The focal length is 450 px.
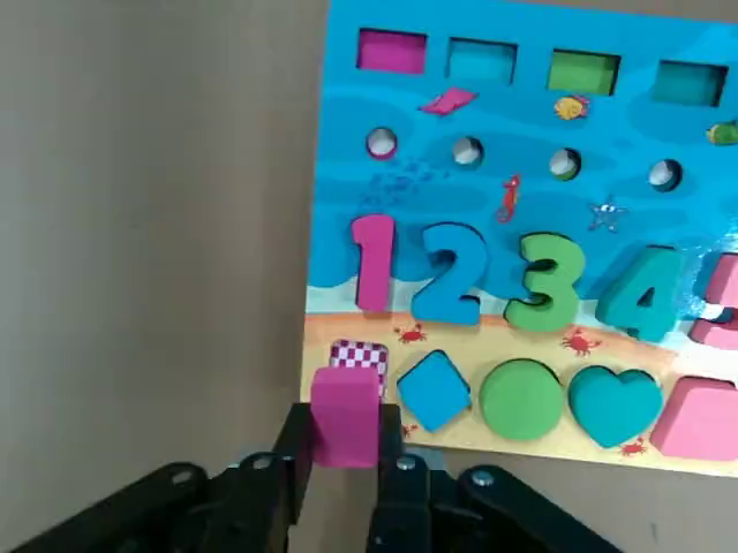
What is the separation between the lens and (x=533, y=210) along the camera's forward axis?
0.17m

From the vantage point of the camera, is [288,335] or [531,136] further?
[288,335]

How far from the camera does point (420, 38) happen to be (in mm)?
155

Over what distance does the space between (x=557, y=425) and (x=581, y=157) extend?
0.11 meters

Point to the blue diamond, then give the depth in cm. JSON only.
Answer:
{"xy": [432, 388], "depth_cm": 17.7}

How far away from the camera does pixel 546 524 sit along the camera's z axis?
8.6 cm

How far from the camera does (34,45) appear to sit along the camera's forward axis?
0.17 meters

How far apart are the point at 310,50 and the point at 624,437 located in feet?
0.64

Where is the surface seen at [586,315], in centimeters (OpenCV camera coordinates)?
(8.4, 1.3, 17.5)

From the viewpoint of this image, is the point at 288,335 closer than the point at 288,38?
No

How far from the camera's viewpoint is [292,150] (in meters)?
0.17

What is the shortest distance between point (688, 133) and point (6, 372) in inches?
11.57

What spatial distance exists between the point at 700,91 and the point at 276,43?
153mm

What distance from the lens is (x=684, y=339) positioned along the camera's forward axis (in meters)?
0.18

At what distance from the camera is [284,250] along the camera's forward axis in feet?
0.59

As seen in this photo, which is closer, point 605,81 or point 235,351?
point 605,81

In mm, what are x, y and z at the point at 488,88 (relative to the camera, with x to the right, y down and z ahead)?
(41, -69, 156)

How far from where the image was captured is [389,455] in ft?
0.37
